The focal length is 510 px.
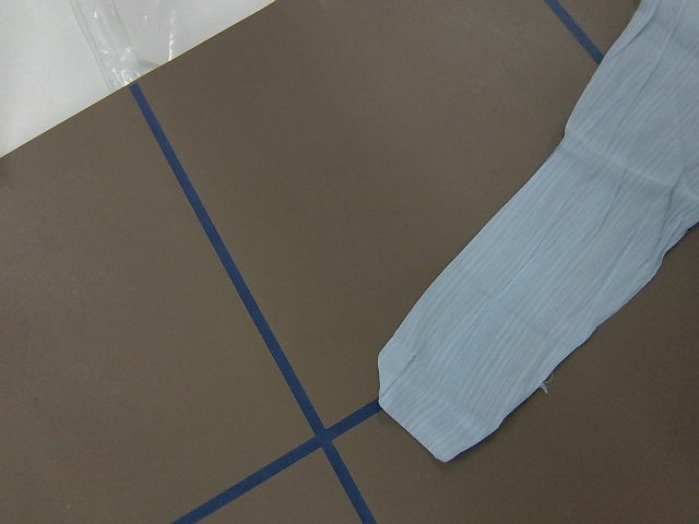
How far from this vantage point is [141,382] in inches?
17.71

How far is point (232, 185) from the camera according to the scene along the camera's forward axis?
485 millimetres

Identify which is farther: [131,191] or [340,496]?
[131,191]

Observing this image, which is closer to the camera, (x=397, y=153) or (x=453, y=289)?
(x=453, y=289)

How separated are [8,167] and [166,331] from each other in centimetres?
24.4

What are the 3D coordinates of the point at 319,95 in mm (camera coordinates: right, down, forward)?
(-30, -166, 499)

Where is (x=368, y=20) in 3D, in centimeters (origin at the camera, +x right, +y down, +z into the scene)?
(1.9, -24.8, 51.3)

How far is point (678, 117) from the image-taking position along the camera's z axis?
1.515 ft

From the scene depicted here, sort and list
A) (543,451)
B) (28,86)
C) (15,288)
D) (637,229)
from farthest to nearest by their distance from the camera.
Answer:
(28,86) > (15,288) > (637,229) > (543,451)

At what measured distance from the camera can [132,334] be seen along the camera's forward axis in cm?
46.0

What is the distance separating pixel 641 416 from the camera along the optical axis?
1.344ft

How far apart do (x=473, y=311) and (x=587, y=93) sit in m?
0.235

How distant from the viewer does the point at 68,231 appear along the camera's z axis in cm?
48.8

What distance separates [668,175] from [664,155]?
1.9 centimetres

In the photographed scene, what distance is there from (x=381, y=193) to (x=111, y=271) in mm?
262

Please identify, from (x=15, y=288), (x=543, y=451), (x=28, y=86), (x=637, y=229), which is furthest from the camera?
(x=28, y=86)

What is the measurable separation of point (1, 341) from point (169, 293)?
16.4 centimetres

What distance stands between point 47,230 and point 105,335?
123 mm

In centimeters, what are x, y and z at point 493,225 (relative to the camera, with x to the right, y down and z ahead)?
(12.8, -3.5, 45.5)

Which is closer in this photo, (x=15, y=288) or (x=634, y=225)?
(x=634, y=225)

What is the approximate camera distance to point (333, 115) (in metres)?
0.493

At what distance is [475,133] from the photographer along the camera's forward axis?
0.476 m

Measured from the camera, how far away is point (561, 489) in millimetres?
403
